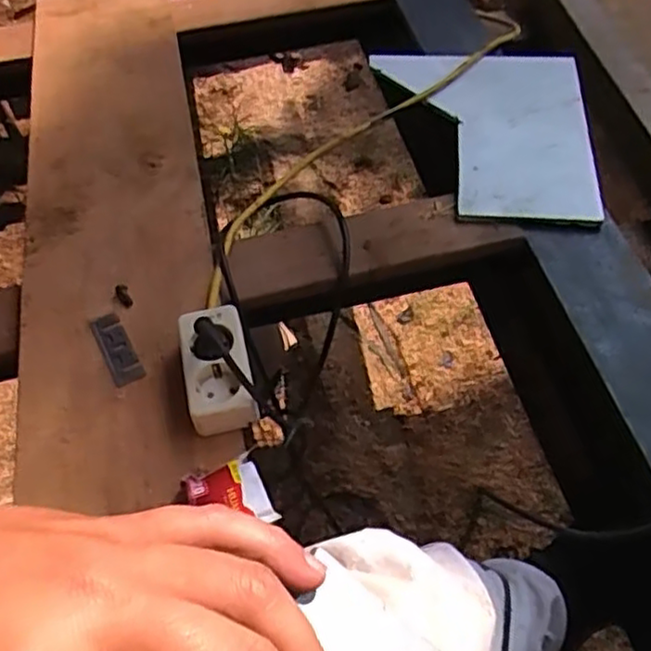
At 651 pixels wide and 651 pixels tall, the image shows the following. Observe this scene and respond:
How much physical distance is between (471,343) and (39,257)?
1331 mm

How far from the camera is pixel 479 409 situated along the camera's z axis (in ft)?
5.672

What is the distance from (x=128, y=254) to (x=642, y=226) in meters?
0.650

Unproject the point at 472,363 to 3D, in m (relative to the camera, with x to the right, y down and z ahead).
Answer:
(0.385, 0.098, 1.822)

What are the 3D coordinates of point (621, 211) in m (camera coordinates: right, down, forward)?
(0.398, -0.153, 0.935)

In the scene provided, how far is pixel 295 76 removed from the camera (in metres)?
2.654

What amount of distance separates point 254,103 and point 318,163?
478 mm

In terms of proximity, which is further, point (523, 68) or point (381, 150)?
point (381, 150)

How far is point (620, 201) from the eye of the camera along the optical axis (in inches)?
37.00

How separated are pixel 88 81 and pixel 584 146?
0.645m

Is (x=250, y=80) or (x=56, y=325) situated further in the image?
(x=250, y=80)

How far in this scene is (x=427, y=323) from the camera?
1.903 metres

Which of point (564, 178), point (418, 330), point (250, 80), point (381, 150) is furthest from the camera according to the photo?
point (250, 80)

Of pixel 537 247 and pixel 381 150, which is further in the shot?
pixel 381 150

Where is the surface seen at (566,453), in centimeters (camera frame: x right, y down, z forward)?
(28.1, 14.9, 81.2)

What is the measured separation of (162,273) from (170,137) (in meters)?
0.212

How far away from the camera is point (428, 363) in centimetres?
182.2

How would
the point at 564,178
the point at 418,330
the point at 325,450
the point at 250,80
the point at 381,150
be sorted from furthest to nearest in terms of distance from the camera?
1. the point at 250,80
2. the point at 381,150
3. the point at 418,330
4. the point at 325,450
5. the point at 564,178

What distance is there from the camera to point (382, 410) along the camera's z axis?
5.584 ft

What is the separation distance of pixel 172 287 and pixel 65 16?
0.581 m

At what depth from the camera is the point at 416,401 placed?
174.6 centimetres

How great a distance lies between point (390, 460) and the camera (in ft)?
5.287

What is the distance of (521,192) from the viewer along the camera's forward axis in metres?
0.774
